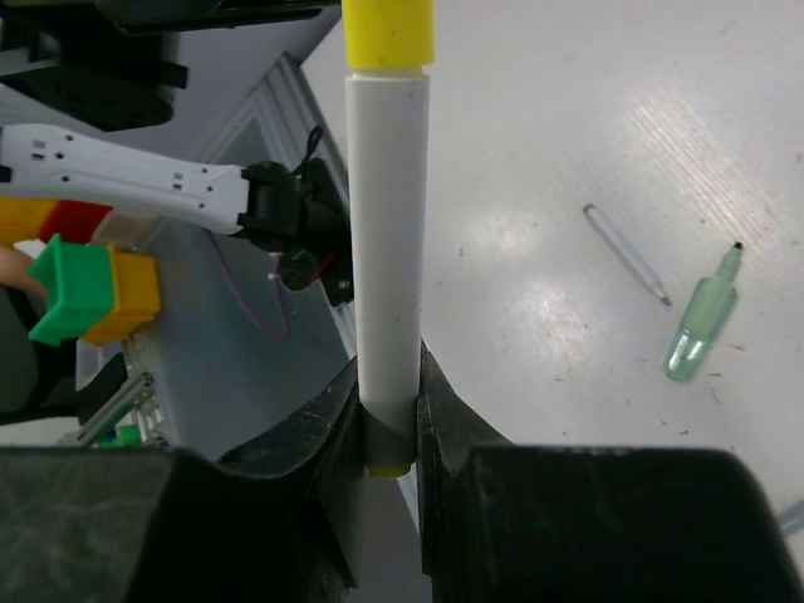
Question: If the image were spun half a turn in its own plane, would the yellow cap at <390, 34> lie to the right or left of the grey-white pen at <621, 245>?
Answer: right

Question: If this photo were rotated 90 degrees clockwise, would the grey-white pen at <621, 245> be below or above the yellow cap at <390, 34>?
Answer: below

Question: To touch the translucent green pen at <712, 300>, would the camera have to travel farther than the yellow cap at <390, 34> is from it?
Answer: yes

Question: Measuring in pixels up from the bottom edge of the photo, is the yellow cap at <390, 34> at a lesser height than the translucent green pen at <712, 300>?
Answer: no

